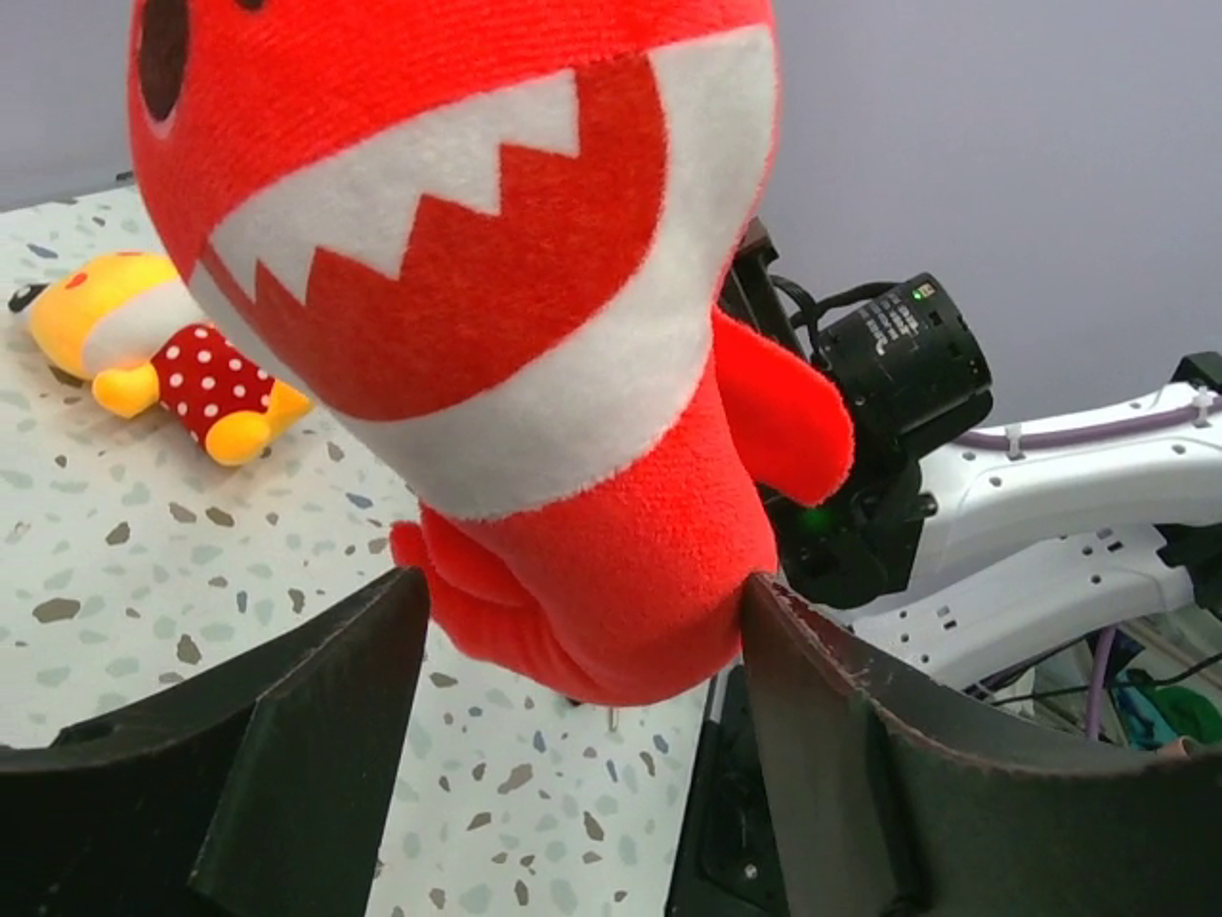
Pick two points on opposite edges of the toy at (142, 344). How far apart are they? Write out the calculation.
Physical span ≈ 16.7 cm
Opposite edges: (73, 275), (254, 456)
Span in the image = sqrt((254 - 73)^2 + (456 - 275)^2) = 256 px
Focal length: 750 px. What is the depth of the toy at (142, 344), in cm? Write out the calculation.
Depth = focal length * physical span / span in the image = 750 * 16.7 / 256 = 48.9 cm
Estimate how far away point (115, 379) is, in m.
0.483
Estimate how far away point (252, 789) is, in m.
0.075
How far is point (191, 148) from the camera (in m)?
0.092
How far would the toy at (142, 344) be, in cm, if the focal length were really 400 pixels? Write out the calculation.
Depth = focal length * physical span / span in the image = 400 * 16.7 / 256 = 26.1 cm
